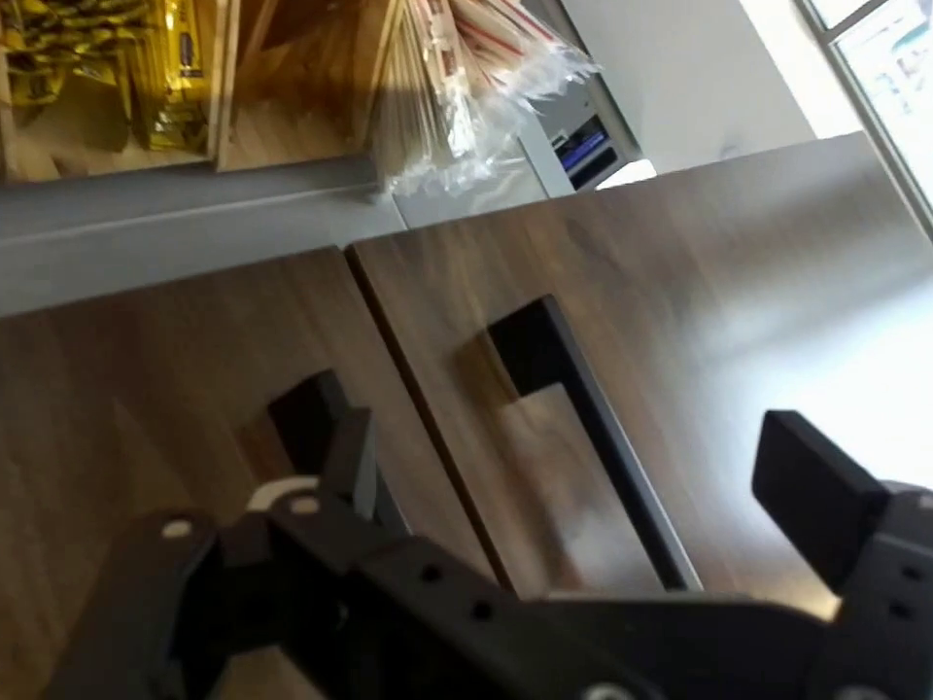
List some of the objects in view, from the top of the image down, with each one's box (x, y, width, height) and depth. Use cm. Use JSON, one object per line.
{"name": "wooden compartment organizer", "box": [216, 0, 185, 171], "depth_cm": 72.7}
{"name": "yellow packet", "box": [150, 0, 59, 150], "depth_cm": 62.1}
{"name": "yellow packet", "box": [73, 60, 46, 26], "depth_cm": 55.5}
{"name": "yellow packet", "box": [12, 69, 56, 37], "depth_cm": 53.2}

